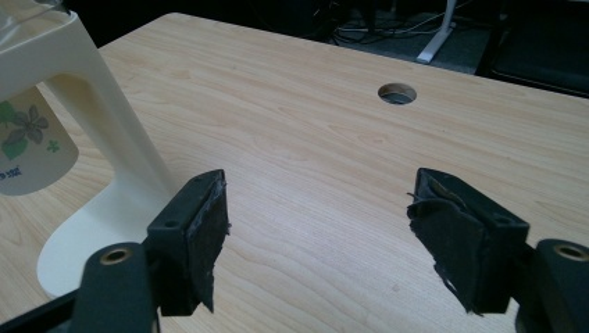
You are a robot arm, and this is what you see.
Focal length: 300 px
Work out whether the spot at <46, 267> or the spot at <542, 64> is the more distant one. the spot at <542, 64>
camera to the spot at <495, 271> distance pls roughly 6.8 cm
Range to the spot at <316, 239>? roughly 26.9 cm
The spot at <575, 174> is how far from the camera? roughly 29.4 cm
If you measured straight from the spot at <495, 271> to the spot at <542, 64> with a ruler, what would you get? roughly 101.9 cm
